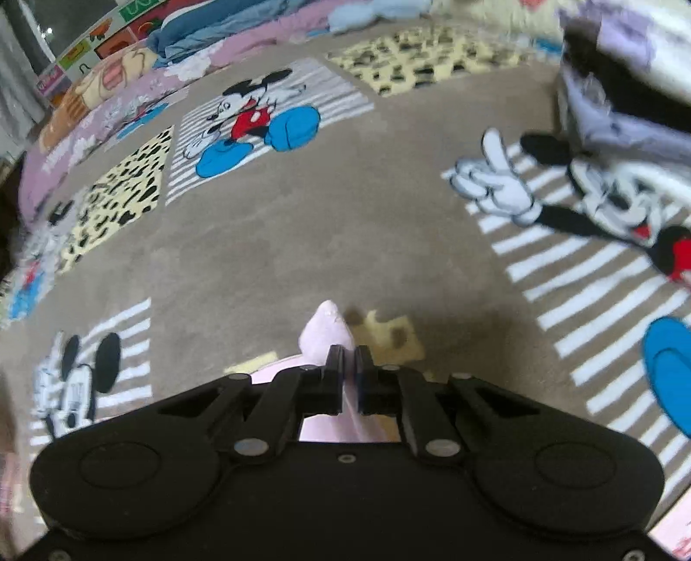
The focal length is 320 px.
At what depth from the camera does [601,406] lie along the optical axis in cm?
14.1

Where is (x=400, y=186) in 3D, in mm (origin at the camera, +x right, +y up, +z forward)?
(48, 82, 272)

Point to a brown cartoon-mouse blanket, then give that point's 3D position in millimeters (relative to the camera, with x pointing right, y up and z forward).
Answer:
(302, 224), at (-37, 49, 278)

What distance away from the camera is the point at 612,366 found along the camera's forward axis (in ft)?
0.492

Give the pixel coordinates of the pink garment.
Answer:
(326, 332)

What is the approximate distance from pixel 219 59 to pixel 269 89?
0.396 meters

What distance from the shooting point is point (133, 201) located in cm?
41.1

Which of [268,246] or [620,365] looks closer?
[620,365]

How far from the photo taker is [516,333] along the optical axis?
0.601 ft

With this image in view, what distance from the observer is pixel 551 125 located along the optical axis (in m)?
0.267

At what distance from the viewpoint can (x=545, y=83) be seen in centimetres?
31.1

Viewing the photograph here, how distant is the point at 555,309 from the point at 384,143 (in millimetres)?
227

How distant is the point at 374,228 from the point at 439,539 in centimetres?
23.2

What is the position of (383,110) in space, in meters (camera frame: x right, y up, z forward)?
(0.045, 0.201, 0.345)

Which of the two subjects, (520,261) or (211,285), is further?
(211,285)

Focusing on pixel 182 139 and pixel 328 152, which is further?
pixel 182 139

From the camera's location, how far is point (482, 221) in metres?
0.231

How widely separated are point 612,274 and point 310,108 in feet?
1.300

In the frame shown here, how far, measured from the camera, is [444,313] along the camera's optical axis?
20.4 cm
